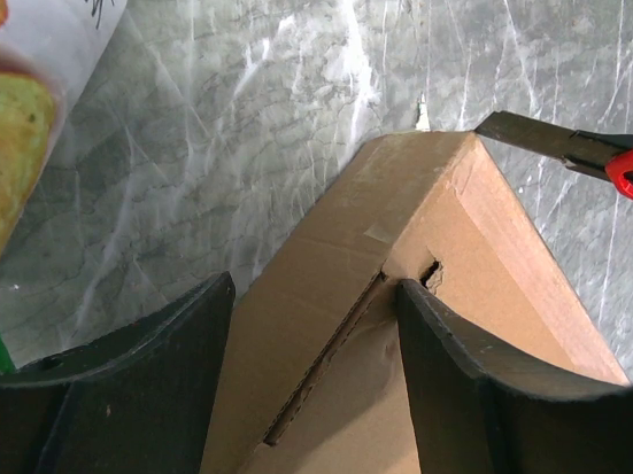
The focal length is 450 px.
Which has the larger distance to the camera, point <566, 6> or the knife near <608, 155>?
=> point <566, 6>
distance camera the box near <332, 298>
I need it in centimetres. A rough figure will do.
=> 14 centimetres
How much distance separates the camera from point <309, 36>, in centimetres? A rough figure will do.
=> 19 centimetres
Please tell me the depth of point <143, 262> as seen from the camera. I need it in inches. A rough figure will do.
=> 6 inches
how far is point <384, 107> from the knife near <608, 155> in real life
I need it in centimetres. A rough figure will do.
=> 11 centimetres
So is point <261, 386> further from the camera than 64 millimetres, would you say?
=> yes
